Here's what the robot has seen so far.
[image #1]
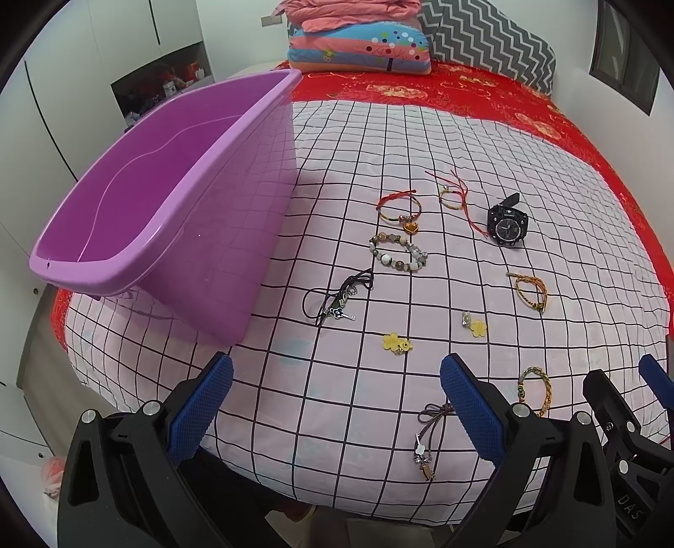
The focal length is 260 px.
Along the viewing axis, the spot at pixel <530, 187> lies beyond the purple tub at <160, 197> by 6.8 cm.
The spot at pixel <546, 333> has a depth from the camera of 24.7 cm.
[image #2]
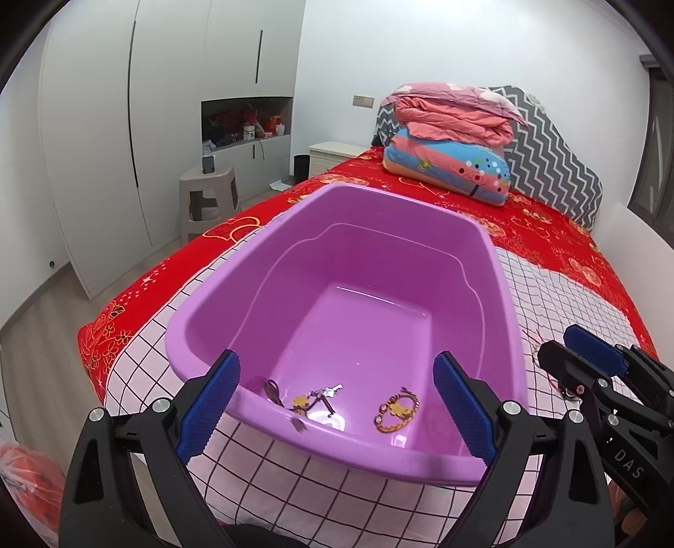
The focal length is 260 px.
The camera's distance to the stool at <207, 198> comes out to 139.9 cm.
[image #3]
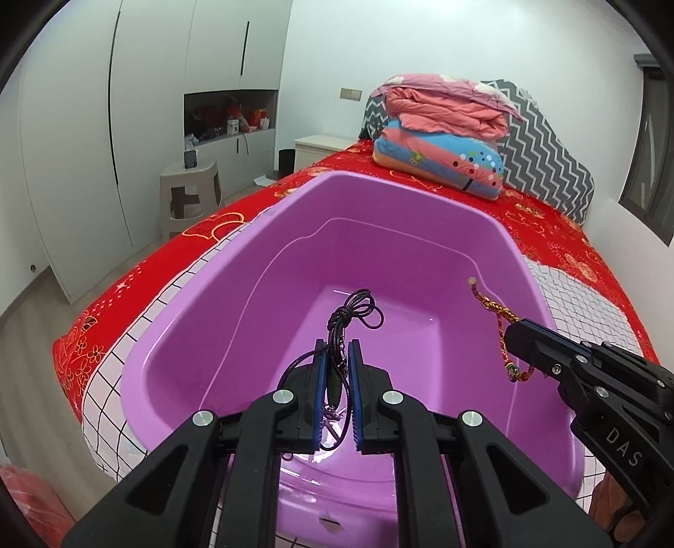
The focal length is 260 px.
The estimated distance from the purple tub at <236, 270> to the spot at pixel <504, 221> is 110.0 cm.
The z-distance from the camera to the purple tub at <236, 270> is 16.9 cm.
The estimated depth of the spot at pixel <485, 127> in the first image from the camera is 55.1 cm.
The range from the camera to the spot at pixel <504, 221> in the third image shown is 90.8 cm.
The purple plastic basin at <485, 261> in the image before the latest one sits 28.3 cm from the camera.
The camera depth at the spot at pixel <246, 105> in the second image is 186.6 cm.
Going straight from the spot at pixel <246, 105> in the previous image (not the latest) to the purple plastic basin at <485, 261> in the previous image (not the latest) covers 247.0 cm.
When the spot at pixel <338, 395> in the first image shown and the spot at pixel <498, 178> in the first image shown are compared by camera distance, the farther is the spot at pixel <498, 178> in the first image shown.
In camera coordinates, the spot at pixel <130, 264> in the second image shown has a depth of 118.3 cm.
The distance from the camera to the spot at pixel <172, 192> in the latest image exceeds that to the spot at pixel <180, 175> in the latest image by 21.3 cm.
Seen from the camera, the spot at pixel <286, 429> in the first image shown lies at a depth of 22.4 cm.
